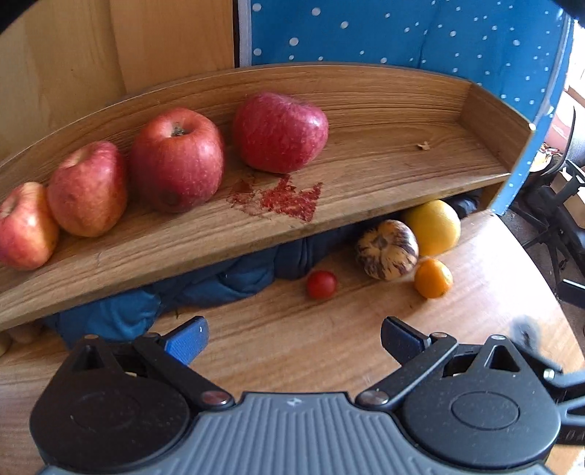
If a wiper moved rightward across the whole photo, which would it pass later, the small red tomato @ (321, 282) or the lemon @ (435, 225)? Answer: The lemon
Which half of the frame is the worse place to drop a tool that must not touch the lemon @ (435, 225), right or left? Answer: Right
